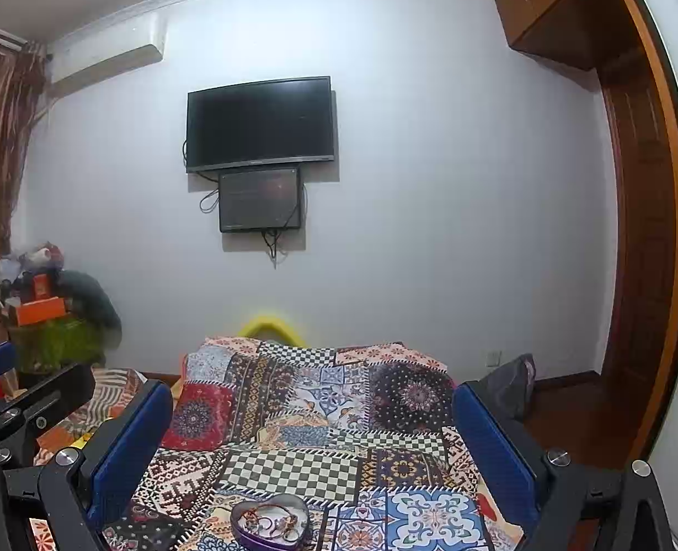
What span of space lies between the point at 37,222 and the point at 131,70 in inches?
45.73

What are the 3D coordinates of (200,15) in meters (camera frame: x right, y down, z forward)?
(-0.761, -1.548, 1.441)

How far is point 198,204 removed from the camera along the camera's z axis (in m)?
1.598

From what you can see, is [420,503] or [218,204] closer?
[420,503]

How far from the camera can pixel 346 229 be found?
1.625 metres

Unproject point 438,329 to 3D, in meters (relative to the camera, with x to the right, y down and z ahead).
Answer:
(0.520, 0.271, 1.700)

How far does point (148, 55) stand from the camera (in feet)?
4.672

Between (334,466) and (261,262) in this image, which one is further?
(261,262)

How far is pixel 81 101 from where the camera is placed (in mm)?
1491

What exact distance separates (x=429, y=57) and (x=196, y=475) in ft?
6.445

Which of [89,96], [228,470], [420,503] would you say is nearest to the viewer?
[420,503]

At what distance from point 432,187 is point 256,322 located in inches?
43.62

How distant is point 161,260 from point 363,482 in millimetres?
1580

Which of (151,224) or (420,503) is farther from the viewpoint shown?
(151,224)

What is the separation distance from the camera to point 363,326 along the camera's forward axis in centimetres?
169.3

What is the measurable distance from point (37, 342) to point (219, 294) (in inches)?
40.98

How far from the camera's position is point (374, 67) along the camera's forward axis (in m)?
1.517

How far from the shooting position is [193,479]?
0.428 meters

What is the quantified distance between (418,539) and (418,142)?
161.5 centimetres

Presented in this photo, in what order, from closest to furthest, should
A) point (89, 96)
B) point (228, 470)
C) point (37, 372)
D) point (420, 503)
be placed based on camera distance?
point (420, 503) → point (228, 470) → point (37, 372) → point (89, 96)

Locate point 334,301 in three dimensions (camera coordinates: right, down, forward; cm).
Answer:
(-2.2, 12.7, 167.3)

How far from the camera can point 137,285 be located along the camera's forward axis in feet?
5.382

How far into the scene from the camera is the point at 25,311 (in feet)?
3.641
